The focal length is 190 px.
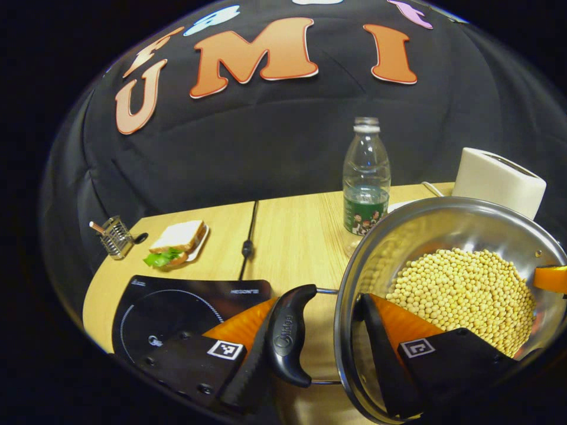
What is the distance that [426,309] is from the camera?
0.123 metres

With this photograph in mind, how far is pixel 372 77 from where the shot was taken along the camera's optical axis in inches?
12.27

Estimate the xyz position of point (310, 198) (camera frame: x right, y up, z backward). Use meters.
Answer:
(0.071, 0.042, -0.497)

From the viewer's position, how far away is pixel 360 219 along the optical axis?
225 millimetres

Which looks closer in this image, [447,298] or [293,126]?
[447,298]

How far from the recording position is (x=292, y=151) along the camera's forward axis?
0.497 metres

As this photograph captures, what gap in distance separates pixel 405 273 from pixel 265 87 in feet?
1.780

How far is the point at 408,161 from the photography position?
0.450 meters

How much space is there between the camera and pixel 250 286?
21.1 cm

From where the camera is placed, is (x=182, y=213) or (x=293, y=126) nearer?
(x=293, y=126)

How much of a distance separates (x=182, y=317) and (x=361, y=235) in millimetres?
264

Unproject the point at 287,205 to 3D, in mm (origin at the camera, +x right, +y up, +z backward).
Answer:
(9, 20, -483)

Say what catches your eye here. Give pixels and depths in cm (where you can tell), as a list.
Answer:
- water bottle (366, 177)
- table (295, 236): 36.3 cm
- sandwich (177, 242): 34.0 cm
- cooktop (177, 304): 18.8 cm
- pot (443, 215): 15.9 cm

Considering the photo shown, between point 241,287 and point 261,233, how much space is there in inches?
7.46

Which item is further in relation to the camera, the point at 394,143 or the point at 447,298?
the point at 394,143

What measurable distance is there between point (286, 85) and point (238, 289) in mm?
508

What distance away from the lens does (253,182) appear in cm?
57.0

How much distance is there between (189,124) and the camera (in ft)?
1.525
